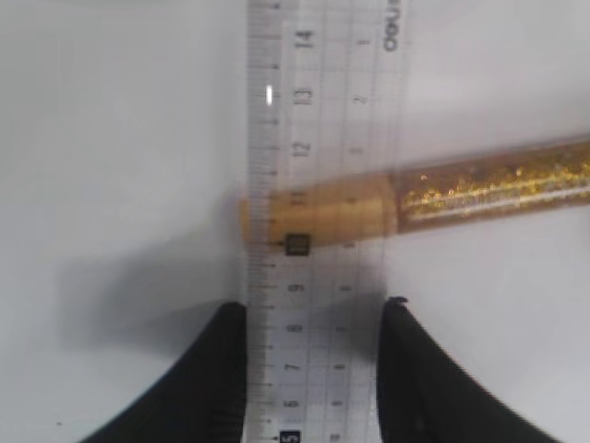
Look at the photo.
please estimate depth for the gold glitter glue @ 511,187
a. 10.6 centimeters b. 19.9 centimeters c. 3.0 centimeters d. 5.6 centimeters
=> a
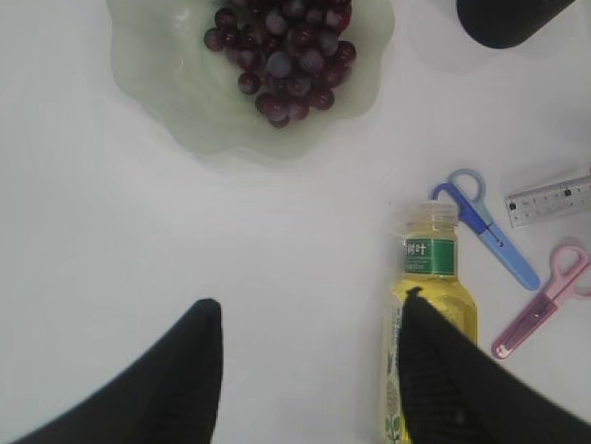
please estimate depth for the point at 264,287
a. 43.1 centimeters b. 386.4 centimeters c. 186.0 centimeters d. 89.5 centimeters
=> a
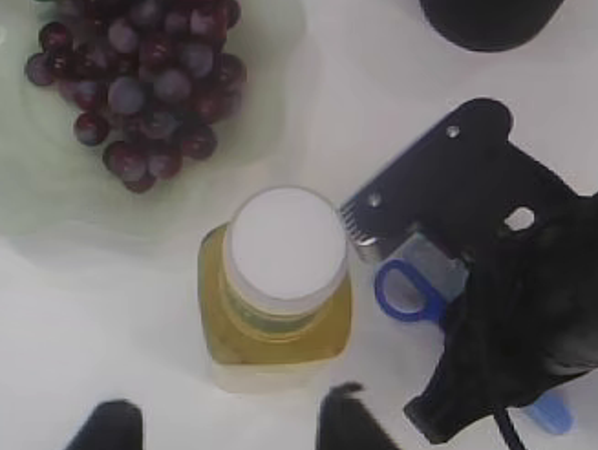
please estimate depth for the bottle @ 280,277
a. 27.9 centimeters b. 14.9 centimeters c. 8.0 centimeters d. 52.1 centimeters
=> a
